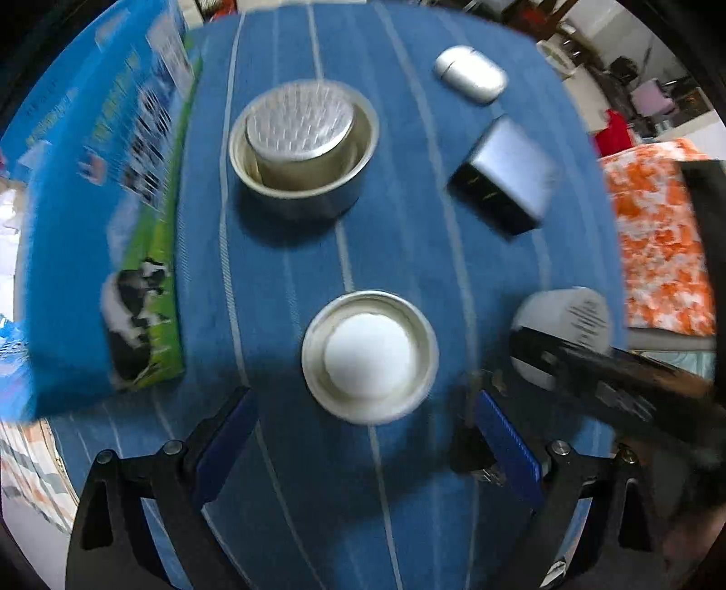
Please tell me the depth of the point at (336, 359) as seen from the camera.
[1] 6.6 cm [2] 13.2 cm
2
How far is the point at (394, 147) from where the picture was taken?
[1] 29.0 cm [2] 14.6 cm
2
Pick the farther one: the point at (272, 179) or the point at (196, 105).
[1] the point at (196, 105) [2] the point at (272, 179)
1
Would you say the point at (531, 154) is behind the point at (356, 119), depth-wise, from the camera's view?
[1] No [2] Yes
2
camera to the point at (454, 180) distance pls
[1] 9.2 cm [2] 14.7 cm [3] 37.1 cm [4] 23.3 cm
2
The point at (394, 147) to the point at (196, 105), how far?
[1] 7.9 cm [2] 4.2 cm [3] 14.9 cm
3
Let me check the distance from the point at (531, 154) to the point at (272, 179).
[1] 10.1 cm [2] 14.8 cm [3] 6.9 cm [4] 4.7 cm
2
